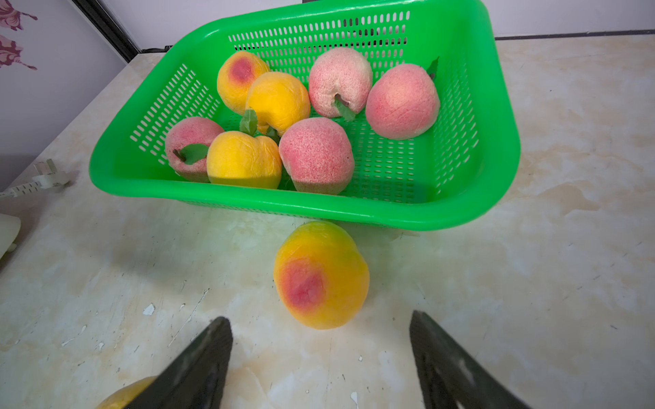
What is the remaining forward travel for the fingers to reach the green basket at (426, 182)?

~16.7 cm

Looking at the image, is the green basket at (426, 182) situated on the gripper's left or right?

right

